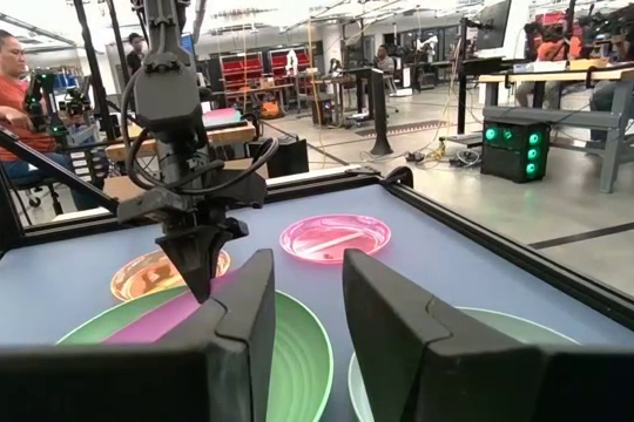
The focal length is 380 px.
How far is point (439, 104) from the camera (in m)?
4.779
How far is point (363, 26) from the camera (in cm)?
470.7
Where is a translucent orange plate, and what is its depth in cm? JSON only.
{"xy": [147, 276], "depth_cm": 52.3}
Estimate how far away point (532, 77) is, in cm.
272.0
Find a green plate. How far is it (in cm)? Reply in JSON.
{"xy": [303, 355], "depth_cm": 31.6}
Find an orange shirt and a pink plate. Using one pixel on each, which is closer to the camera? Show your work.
Orange shirt: pixel (1, 89), depth: about 217.5 cm
Pink plate: pixel (316, 239), depth: about 58.6 cm
Comparison: 58.6 < 217.5
Closer to the camera: pink plate
